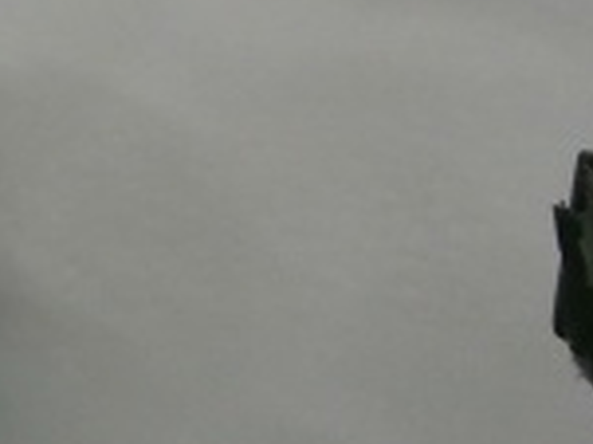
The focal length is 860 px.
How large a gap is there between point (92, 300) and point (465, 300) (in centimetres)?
7.6

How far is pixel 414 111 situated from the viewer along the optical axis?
19.8 centimetres

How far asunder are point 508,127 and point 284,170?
50 millimetres

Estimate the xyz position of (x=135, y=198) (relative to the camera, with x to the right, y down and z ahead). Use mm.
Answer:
(-37, -5, 192)

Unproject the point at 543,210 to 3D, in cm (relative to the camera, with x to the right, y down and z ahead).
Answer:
(5.0, -0.3, 18.3)

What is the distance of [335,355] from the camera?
17.0 centimetres

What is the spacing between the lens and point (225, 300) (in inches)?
6.99

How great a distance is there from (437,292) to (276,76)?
0.219 ft

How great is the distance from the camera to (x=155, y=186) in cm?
19.3

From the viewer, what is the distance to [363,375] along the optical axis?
0.168 meters

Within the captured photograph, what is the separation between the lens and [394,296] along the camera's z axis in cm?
17.6

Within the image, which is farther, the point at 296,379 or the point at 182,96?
the point at 182,96

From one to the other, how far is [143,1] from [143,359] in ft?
0.332

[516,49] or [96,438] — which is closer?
[96,438]

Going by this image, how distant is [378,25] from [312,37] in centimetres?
1.7

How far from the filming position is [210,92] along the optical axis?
20.6 centimetres

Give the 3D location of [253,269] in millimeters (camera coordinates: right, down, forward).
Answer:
(-10, 10, 181)

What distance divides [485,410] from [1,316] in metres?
0.099

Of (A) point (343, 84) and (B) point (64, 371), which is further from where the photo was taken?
(A) point (343, 84)

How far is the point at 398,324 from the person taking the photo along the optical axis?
0.173 m

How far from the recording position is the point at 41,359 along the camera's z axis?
173 mm
